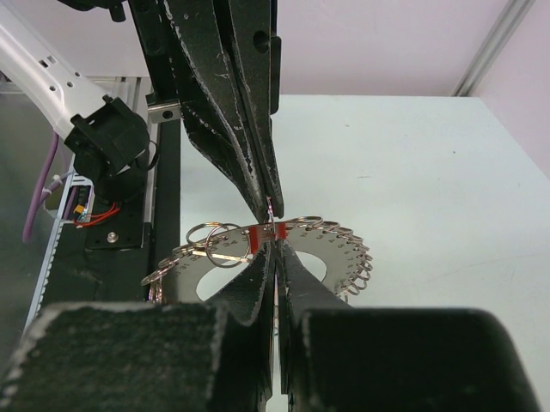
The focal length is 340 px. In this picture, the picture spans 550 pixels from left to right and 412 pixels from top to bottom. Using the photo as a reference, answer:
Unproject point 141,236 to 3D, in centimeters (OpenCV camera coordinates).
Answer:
(-19.0, 3.9, 46.2)

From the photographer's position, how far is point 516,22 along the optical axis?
0.707m

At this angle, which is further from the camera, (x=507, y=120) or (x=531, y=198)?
(x=507, y=120)

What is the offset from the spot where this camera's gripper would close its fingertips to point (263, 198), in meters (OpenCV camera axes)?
(-0.007, -0.022, 0.028)

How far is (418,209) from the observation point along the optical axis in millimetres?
576

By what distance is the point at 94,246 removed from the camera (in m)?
0.444

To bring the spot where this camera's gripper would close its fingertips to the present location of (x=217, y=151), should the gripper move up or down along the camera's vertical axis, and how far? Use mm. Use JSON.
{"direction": "up", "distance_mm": 49}

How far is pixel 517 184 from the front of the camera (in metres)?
0.638

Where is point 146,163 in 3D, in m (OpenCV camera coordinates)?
(-0.202, -0.068, 0.512)

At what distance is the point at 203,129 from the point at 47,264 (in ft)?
1.165

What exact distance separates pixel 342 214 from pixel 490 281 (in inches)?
9.41

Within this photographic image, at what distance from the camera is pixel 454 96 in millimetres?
825

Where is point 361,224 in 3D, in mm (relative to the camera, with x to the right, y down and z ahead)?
(133, 26, 541)

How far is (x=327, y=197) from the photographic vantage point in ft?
1.864

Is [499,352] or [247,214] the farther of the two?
[247,214]

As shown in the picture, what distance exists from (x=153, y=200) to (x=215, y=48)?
0.408 m

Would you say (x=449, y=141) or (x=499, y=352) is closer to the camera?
(x=499, y=352)

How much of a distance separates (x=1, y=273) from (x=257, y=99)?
1.440ft

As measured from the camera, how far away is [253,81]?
0.533 feet

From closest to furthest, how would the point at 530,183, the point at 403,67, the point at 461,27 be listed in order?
the point at 530,183 → the point at 461,27 → the point at 403,67

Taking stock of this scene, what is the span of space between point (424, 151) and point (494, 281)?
283 millimetres

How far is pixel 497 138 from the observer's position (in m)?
0.720

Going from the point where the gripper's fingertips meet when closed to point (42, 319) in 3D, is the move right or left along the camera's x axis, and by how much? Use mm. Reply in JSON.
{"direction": "left", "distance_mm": 23}

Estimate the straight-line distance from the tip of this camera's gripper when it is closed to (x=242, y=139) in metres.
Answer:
0.056

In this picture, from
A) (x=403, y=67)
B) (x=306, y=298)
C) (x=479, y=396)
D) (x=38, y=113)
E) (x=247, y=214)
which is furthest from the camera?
(x=403, y=67)

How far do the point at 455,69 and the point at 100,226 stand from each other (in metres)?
0.833

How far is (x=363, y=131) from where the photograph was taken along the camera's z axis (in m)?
0.683
